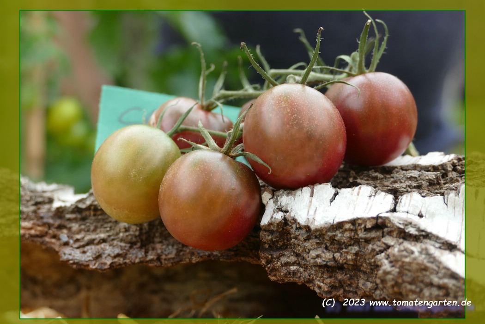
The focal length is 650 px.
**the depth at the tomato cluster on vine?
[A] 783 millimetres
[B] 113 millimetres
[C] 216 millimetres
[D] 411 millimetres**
C

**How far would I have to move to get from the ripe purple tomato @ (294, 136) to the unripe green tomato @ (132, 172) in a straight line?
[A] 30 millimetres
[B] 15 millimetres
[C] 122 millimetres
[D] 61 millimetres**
D

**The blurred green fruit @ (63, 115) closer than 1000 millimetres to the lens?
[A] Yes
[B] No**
A

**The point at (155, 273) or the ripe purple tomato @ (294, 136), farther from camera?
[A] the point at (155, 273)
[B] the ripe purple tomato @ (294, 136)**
A

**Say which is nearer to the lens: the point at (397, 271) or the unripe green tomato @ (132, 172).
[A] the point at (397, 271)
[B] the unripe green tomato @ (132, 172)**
A

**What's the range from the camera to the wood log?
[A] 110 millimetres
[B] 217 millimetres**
B

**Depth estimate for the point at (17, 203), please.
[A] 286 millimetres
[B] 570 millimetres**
A

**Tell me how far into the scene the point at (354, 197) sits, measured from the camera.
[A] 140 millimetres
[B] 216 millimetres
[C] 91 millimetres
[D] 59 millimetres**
B

